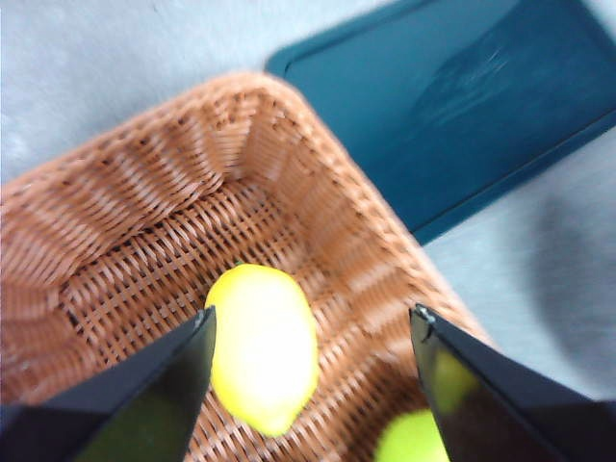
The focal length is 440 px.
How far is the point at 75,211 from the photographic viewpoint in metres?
0.228

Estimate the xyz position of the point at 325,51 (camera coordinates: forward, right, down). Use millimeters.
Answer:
(317, 8, -130)

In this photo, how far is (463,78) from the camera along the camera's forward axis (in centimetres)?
32.6

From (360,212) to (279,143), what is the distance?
0.211 feet

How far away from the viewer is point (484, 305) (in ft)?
0.933

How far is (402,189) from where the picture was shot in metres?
0.296

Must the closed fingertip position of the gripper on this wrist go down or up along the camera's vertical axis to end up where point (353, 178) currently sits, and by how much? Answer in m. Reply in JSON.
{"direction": "up", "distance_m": 0.055}

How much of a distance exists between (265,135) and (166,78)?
0.098 meters

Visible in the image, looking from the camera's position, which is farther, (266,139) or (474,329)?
(266,139)

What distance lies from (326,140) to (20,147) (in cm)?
19.4

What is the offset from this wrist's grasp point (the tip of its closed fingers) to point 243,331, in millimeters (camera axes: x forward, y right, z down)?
(71, -34, 20)

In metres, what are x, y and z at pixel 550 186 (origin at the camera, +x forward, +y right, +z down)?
(0.311, 0.166, -0.032)

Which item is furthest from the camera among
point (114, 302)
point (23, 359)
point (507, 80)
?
point (507, 80)

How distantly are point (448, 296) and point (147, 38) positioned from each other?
0.262 metres

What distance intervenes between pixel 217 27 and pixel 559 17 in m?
0.271

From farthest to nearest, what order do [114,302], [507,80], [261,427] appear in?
1. [507,80]
2. [114,302]
3. [261,427]

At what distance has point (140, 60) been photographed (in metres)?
0.300

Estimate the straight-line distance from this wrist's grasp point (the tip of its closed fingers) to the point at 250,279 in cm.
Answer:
8.7

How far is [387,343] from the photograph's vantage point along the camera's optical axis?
0.249 m

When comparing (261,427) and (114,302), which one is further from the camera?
(114,302)

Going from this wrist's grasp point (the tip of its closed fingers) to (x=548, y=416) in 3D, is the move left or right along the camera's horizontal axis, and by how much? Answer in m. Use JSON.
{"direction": "right", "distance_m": 0.030}

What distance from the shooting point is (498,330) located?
28.1cm

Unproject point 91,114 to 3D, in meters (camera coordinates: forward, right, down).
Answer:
(0.285, -0.145, -0.076)

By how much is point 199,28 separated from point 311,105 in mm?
98

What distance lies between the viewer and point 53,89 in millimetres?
286

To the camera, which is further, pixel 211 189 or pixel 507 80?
pixel 507 80

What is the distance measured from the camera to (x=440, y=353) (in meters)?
0.093
